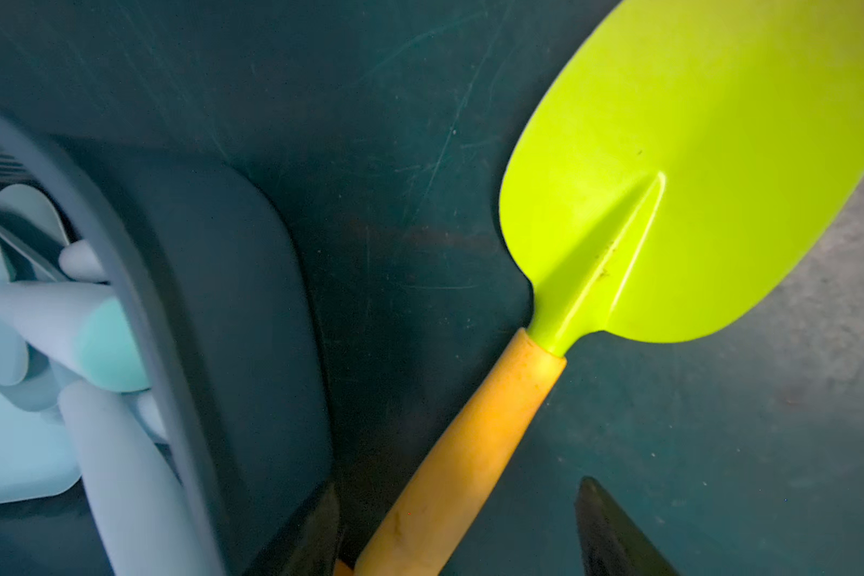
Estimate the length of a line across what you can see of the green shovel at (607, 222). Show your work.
True span: about 7.8 cm
Edges: (513, 151), (736, 318)
Span in the image = sqrt((736 - 513)^2 + (318 - 151)^2) = 279 px
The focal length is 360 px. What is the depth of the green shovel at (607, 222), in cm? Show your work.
Depth = focal length * true span / span in the image = 360 * 7.8 / 279 = 10.1 cm
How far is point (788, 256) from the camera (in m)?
0.094
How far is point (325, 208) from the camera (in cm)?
13.3
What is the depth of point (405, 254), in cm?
12.9
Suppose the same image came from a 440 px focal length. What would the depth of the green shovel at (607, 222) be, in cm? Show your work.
Depth = focal length * true span / span in the image = 440 * 7.8 / 279 = 12.3 cm
